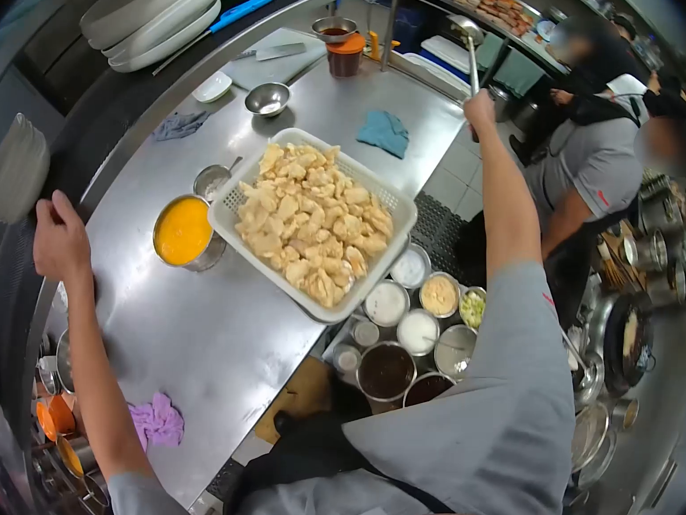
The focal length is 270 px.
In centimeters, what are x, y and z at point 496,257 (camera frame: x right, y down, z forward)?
(20.7, -0.1, 32.7)

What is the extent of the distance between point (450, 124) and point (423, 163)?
0.216 meters

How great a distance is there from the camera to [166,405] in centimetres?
59.5

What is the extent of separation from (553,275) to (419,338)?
927 mm

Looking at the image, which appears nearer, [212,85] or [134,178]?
[134,178]

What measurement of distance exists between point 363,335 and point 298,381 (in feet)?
3.332

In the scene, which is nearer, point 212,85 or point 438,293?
point 438,293

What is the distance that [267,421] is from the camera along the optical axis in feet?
4.296

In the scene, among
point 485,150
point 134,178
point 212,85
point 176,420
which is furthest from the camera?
point 212,85

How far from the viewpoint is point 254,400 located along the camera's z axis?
0.639m

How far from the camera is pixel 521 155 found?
1.829 metres

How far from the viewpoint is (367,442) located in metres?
0.267

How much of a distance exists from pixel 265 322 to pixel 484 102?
76.8 cm

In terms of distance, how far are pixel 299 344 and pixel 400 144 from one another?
652 millimetres

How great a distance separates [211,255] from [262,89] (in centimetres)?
59.4

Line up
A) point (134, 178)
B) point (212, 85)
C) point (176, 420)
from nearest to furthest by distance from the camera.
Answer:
point (176, 420) → point (134, 178) → point (212, 85)

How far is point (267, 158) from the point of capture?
656 millimetres

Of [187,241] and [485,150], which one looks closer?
[485,150]

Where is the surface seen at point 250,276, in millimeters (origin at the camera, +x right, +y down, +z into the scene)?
(-257, 51, 730)

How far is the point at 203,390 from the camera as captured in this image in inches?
24.69

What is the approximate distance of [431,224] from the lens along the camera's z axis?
169.0 centimetres

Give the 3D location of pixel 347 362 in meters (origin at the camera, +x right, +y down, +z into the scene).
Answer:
(0.010, 0.225, 0.561)

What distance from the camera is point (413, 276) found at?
29.36 inches
